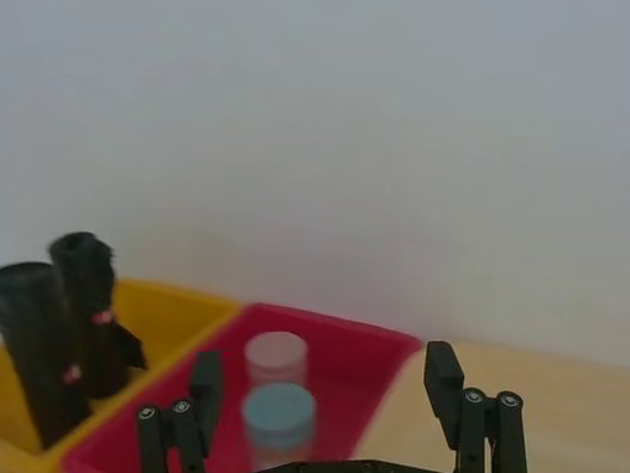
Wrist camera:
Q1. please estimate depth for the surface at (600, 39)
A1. 31.2 centimetres

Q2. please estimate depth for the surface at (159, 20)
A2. 45.6 centimetres

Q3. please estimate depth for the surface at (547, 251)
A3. 36.9 centimetres

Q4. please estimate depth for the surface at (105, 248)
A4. 43.1 centimetres

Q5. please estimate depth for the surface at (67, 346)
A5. 37.2 centimetres

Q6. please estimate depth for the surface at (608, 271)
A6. 35.4 centimetres

